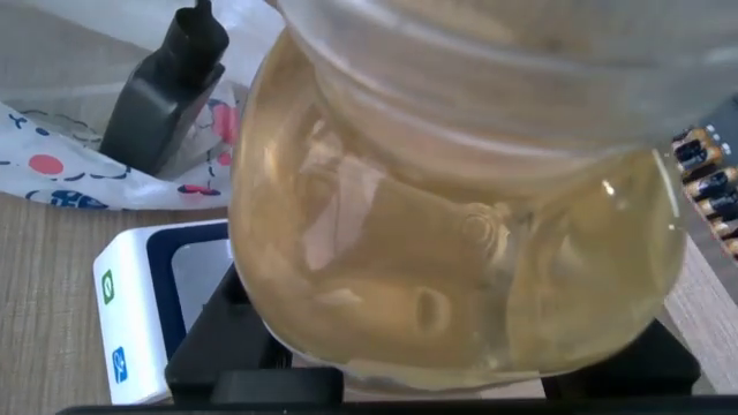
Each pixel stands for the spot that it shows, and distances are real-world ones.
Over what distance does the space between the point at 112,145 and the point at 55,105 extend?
2.26 inches

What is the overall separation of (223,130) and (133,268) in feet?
0.53

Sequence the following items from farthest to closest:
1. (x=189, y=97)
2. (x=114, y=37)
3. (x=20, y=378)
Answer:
(x=114, y=37), (x=189, y=97), (x=20, y=378)

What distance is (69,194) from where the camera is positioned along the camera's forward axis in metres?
0.23

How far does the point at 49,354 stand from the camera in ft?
0.65

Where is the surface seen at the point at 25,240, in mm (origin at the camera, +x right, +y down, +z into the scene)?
(-200, 21, 215)

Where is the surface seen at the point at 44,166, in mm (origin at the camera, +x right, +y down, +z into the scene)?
(-184, -22, 210)

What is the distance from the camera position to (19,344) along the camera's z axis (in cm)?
19.3

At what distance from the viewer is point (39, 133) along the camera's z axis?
0.20 m

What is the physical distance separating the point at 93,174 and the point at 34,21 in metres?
0.16

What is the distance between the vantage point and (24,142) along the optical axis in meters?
0.20

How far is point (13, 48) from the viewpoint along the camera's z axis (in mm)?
258

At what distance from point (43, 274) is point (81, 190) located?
0.174ft

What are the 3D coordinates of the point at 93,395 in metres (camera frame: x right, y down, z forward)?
(-0.151, 0.106, 0.203)

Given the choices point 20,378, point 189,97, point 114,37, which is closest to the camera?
point 20,378

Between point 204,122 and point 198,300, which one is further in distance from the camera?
point 204,122

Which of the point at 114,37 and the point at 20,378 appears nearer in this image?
the point at 20,378

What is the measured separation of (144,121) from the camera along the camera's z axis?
0.24 m

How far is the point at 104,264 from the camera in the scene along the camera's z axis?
0.699 ft

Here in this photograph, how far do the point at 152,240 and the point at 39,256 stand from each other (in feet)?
0.23

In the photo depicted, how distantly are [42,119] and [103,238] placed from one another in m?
0.09

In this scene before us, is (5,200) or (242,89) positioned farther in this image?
(242,89)

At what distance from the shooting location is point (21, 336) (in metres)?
0.20
